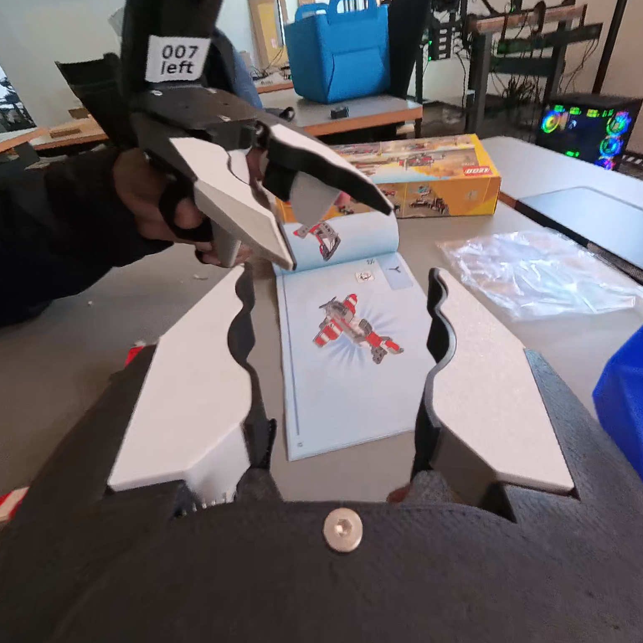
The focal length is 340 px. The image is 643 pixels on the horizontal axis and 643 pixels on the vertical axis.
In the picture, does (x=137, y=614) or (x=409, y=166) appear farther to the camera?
(x=409, y=166)

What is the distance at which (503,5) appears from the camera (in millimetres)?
2596

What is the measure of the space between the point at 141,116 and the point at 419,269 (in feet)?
0.799

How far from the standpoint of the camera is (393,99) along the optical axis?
113.7cm

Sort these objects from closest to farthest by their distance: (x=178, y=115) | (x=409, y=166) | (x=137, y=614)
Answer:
(x=137, y=614), (x=178, y=115), (x=409, y=166)

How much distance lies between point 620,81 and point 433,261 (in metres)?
3.150

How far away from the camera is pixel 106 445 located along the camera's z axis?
7.0 centimetres

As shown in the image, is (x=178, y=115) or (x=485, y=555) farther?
(x=178, y=115)

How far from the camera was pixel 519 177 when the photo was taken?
1.479 ft

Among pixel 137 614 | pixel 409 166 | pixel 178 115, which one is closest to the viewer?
pixel 137 614

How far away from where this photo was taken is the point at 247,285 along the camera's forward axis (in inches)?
4.88

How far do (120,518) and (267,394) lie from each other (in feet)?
0.589

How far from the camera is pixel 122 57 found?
20.4cm

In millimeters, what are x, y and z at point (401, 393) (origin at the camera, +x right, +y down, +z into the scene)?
(53, 46, 219)

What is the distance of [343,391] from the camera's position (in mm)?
228

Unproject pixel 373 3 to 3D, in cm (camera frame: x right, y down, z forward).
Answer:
(18.1, -109.2, 107.0)

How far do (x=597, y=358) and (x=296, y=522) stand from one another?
0.244 m

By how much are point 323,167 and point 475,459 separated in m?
0.207

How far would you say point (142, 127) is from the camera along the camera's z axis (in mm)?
187

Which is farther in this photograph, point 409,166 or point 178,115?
point 409,166

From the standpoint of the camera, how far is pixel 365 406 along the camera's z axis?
216 millimetres

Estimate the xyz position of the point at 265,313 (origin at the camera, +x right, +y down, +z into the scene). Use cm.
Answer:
(-4.8, -0.8, 30.6)

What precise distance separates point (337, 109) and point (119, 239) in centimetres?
94.5
